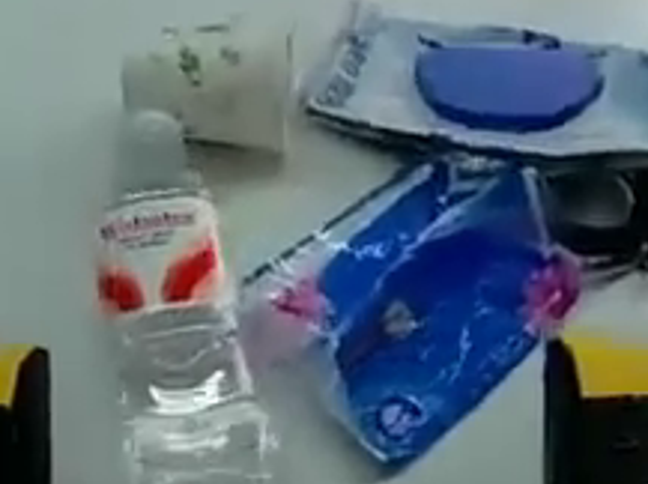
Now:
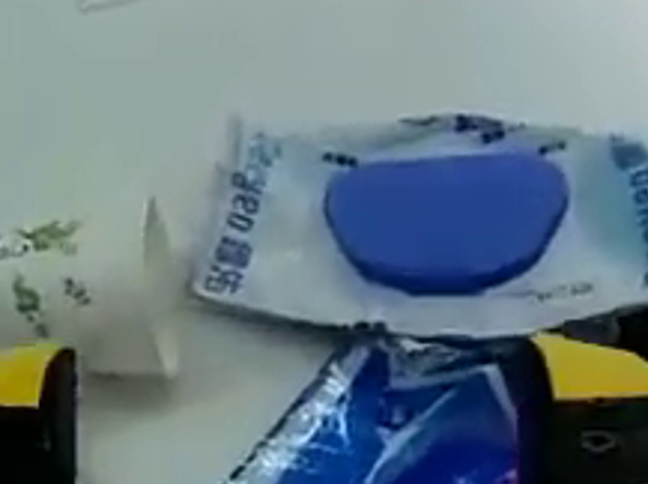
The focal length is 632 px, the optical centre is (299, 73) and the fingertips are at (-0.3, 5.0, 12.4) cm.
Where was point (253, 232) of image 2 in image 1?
[358, 76]
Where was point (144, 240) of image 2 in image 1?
[286, 45]
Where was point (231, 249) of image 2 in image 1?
[340, 84]
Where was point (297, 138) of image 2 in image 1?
[400, 21]
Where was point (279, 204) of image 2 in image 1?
[381, 61]
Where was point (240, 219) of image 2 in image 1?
[350, 66]
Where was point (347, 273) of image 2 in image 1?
[425, 111]
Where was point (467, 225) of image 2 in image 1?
[520, 87]
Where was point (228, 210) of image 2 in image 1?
[342, 58]
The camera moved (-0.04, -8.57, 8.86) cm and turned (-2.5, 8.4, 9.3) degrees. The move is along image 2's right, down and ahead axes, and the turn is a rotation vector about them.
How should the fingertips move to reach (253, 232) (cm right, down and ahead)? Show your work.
Same point in image 1: (358, 76)
Lens distortion: small
Corrected for the turn = (358, 76) rotated by (2.5, -8.4, -9.3) degrees = (263, 46)
Disparity in y = 46 - 232 = -186 px
Pixels from centre = 46 - 73 = -27 px
Depth = (focal length * move down - pixels from centre * move ahead) / disparity = (632 * (-8.57) - (-27) * 8.86) / (-186) = (-5416.24 - (-239.22)) / (-186) = -5177.02 / (-186) = 27.8 cm
Right of the camera ≈ -2.1 cm
Down from the camera ≈ 7.2 cm
From the fingertips = (right, down, depth) - fingertips = (-2.1, 7.2, 27.8) - (-0.3, 5.0, 12.4) = (-1.8, 2.2, 15.4) cm
Between the fingers? no
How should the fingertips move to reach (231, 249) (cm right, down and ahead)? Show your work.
Same point in image 1: (340, 84)
Lens distortion: small
Corrected for the turn = (340, 84) rotated by (2.5, -8.4, -9.3) degrees = (247, 57)
Disparity in y = 57 - 249 = -192 px
Pixels from centre = 57 - 73 = -16 px
Depth = (focal length * move down - pixels from centre * move ahead) / disparity = (632 * (-8.57) - (-16) * 8.86) / (-192) = (-5416.24 - (-141.76)) / (-192) = -5274.48 / (-192) = 27.5 cm
Right of the camera ≈ -3.1 cm
Down from the camera ≈ 7.9 cm
From the fingertips = (right, down, depth) - fingertips = (-3.1, 7.9, 27.5) - (-0.3, 5.0, 12.4) = (-2.8, 2.9, 15.1) cm
Between the fingers? no
